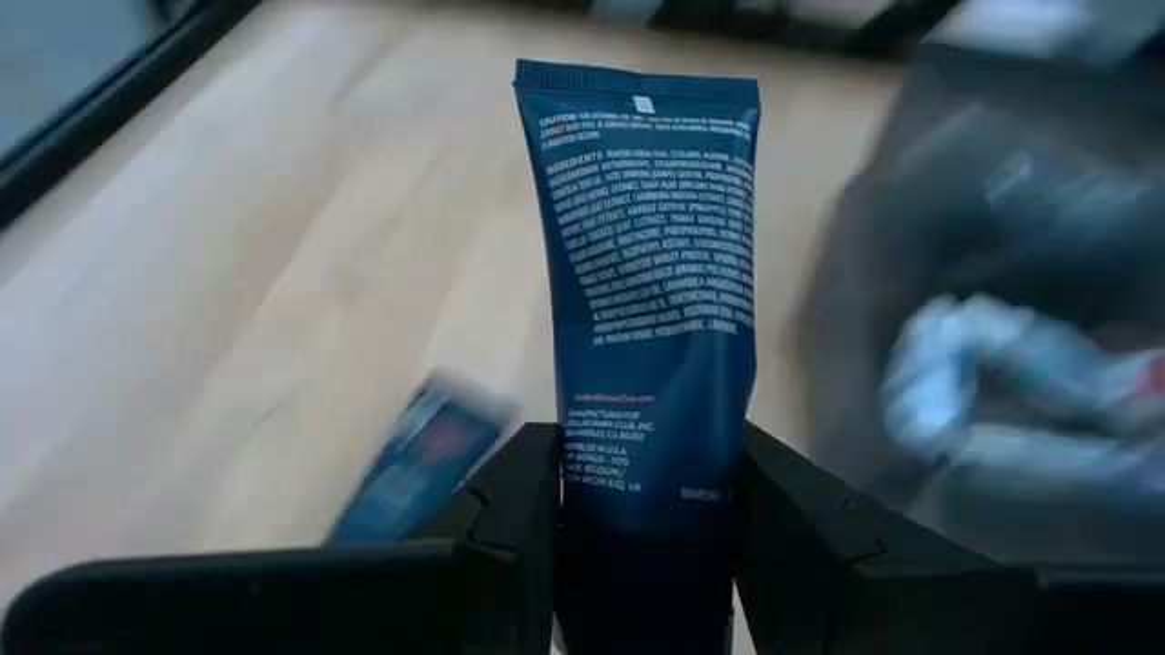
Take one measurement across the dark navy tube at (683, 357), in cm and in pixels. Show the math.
Actual size ≈ 3.0 cm
Edge pixels: (556, 357), (754, 357)
Size in pixels = 754 - 556 = 198 px
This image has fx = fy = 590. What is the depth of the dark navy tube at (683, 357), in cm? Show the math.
Depth = focal length · actual size / size in pixels = 590 · 3.0 / 198 = 8.9 cm
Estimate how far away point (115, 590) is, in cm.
3.6
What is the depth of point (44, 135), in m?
0.346
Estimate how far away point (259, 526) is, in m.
0.240
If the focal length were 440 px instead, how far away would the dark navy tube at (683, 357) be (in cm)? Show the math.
Depth = focal length · actual size / size in pixels = 440 · 3.0 / 198 = 6.7 cm
